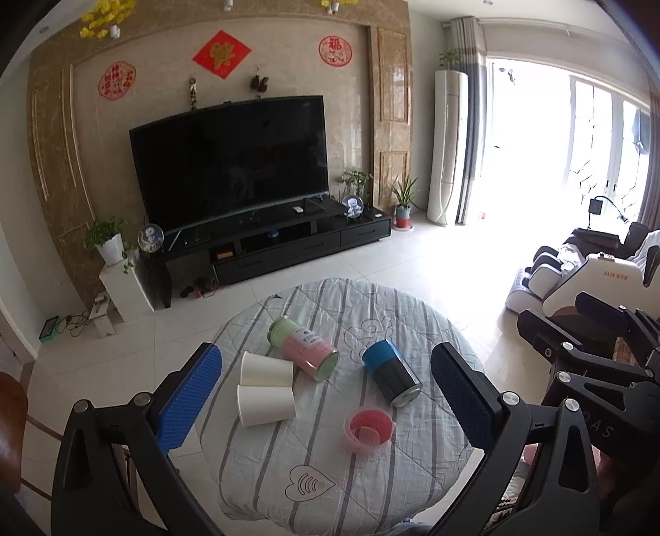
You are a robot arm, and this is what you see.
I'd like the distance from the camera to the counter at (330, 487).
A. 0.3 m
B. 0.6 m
A
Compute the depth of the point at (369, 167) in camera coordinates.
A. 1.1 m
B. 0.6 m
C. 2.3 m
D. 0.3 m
C
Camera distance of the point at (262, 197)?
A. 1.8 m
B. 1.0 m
A
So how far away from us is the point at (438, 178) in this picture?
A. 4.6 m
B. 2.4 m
B
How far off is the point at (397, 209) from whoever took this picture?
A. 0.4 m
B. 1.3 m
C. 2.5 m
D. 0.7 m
C
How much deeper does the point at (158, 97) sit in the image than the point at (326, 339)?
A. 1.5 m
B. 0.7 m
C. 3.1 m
B
